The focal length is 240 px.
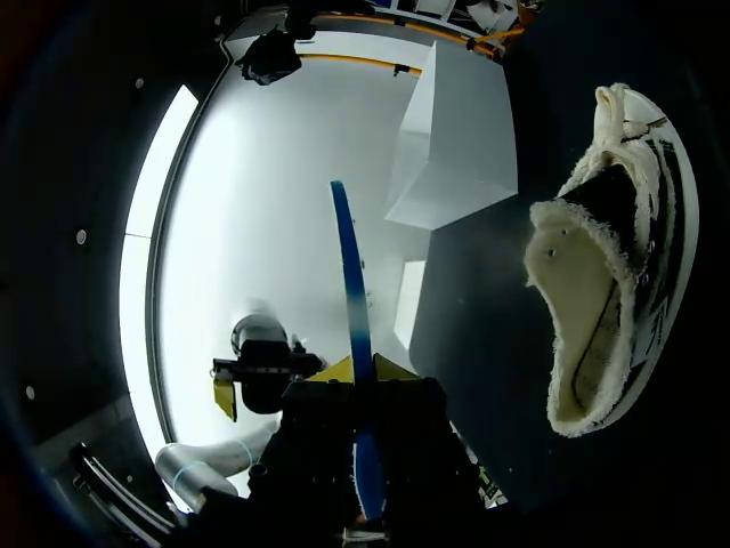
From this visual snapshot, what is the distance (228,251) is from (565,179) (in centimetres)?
168.6

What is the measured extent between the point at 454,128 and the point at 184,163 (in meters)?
2.067

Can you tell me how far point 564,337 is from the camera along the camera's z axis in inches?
4.75

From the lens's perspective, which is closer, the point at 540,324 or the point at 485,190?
the point at 540,324

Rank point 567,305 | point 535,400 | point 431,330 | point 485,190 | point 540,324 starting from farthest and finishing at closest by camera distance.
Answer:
1. point 431,330
2. point 485,190
3. point 540,324
4. point 535,400
5. point 567,305

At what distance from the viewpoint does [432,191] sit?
357 mm

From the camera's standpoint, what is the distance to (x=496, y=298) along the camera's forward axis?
0.306 metres

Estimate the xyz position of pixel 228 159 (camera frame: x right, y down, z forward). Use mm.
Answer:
(-1007, -816, 1415)

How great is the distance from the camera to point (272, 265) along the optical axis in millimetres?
1457

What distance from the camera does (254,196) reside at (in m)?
1.435

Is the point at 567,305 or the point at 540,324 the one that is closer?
the point at 567,305

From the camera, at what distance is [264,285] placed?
1455 mm

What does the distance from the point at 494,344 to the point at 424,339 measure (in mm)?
288

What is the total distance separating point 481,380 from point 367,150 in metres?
1.530

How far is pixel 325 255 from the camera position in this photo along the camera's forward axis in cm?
149.1

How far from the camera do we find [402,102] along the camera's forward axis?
56.16 inches

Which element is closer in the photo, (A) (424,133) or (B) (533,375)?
(B) (533,375)

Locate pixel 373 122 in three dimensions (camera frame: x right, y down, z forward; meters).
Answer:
(0.046, -1.028, 1.448)

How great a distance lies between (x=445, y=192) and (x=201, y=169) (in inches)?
73.04

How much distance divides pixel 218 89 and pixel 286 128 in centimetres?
101.4

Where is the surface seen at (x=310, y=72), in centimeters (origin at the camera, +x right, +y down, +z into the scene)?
(-44.5, -157.8, 139.6)

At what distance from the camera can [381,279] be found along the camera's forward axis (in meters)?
1.540

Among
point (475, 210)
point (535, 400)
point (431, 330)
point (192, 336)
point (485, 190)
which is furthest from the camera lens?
point (192, 336)
